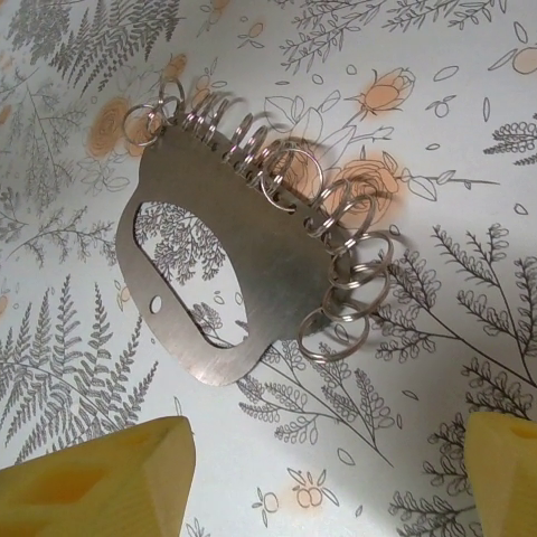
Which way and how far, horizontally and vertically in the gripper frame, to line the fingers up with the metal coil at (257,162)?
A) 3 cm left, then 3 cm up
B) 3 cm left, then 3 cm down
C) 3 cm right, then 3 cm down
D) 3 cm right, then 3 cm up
A
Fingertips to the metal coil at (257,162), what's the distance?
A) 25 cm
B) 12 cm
B
